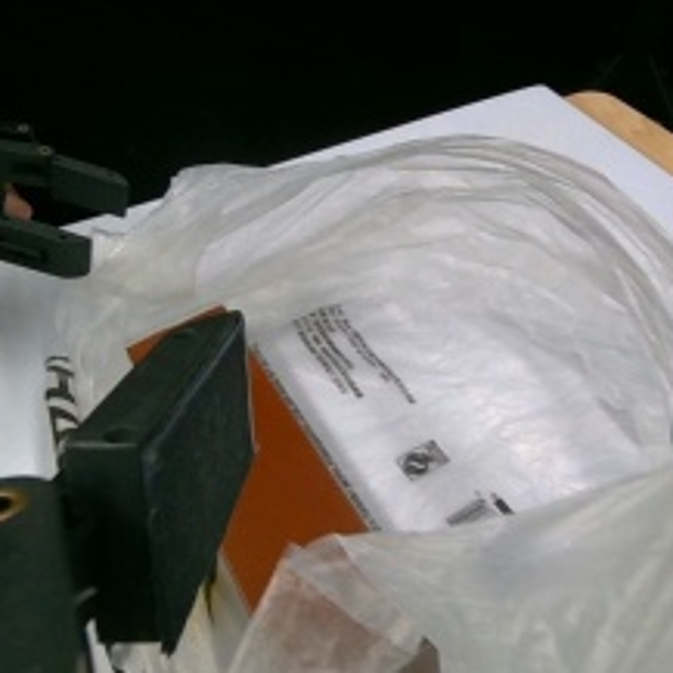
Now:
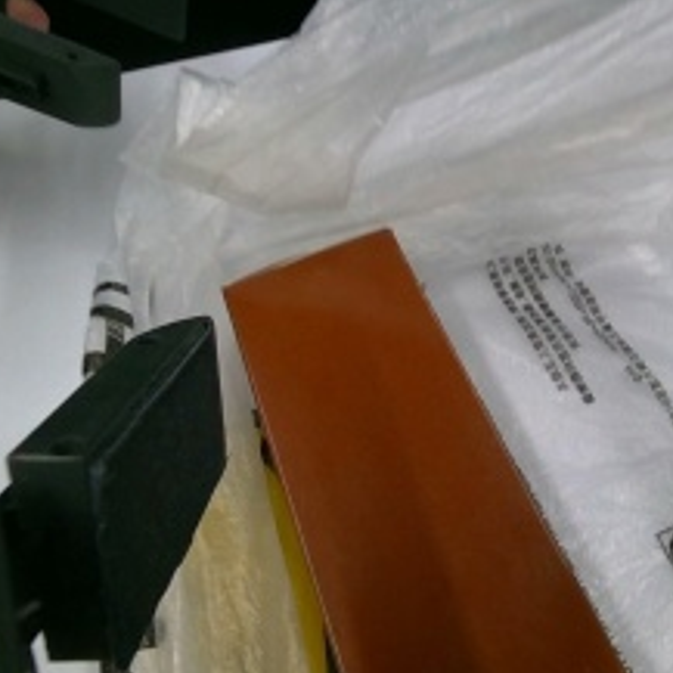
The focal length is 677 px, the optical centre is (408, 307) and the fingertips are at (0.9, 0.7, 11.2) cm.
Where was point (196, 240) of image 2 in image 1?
[107, 324]
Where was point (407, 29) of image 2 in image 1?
[213, 201]
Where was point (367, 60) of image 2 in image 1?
[194, 217]
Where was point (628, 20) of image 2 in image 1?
[321, 187]
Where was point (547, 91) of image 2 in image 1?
[292, 224]
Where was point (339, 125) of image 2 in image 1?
[184, 251]
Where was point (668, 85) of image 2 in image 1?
[350, 215]
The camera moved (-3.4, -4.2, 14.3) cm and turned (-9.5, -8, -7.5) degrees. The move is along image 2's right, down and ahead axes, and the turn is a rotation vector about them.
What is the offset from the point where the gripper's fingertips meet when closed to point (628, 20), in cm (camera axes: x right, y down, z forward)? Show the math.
Match in image 1: (321, 187)
Lens distortion: small
Without the rotation = (321, 187) rotated by (9.5, 8, 7.5) degrees = (439, 63)
Shift in x = 439 - 628 = -189 px
Pixels from centre = 439 - 408 = 31 px
Depth = (focal length × move right - pixels from centre × move ahead) / shift = (677 × (-3.4) - 31 × 14.3) / (-189) = (-2301.8 - 443.3) / (-189) = -2745.1 / (-189) = 14.5 cm
Right of the camera = (x - centre x) × depth / focal length = (628 - 408) × 14.5 / 677 = 4.7 cm
Down from the camera = (y - centre y) × depth / focal length = (20 - 307) × 14.5 / 677 = -6.1 cm
From the fingertips = (right, down, depth) - fingertips = (4.7, -6.1, 14.5) - (0.9, 0.7, 11.2) = (3.8, -6.8, 3.3) cm
Between the fingers? no
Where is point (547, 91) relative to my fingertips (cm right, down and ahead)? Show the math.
Match in image 1: (292, 224)
Lens distortion: small
Without the rotation = (292, 224) rotated by (9.5, 8, 7.5) degrees = (405, 100)
Shift in x = 405 - 547 = -142 px
Pixels from centre = 405 - 408 = -3 px
Depth = (focal length × move right - pixels from centre × move ahead) / shift = (677 × (-3.4) - (-3) × 14.3) / (-142) = (-2301.8 - (-42.9)) / (-142) = -2258.9 / (-142) = 15.9 cm
Right of the camera = (x - centre x) × depth / focal length = (547 - 408) × 15.9 / 677 = 3.3 cm
Down from the camera = (y - centre y) × depth / focal length = (91 - 307) × 15.9 / 677 = -5.1 cm
From the fingertips = (right, down, depth) - fingertips = (3.3, -5.1, 15.9) - (0.9, 0.7, 11.2) = (2.4, -5.8, 4.7) cm
Between the fingers? no
